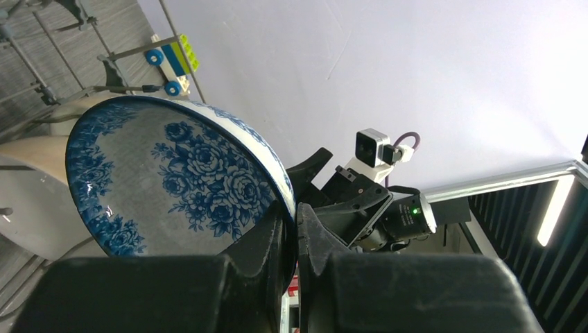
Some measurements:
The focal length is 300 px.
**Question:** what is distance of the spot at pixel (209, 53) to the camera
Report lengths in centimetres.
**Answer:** 63.5 cm

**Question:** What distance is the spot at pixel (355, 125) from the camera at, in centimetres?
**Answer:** 74.9 cm

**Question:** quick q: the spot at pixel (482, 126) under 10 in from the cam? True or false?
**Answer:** false

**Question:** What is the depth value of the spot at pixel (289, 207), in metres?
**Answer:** 0.119 m

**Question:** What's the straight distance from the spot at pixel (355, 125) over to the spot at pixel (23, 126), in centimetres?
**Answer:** 62.4 cm

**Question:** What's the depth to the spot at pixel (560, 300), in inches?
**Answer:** 117.9 in

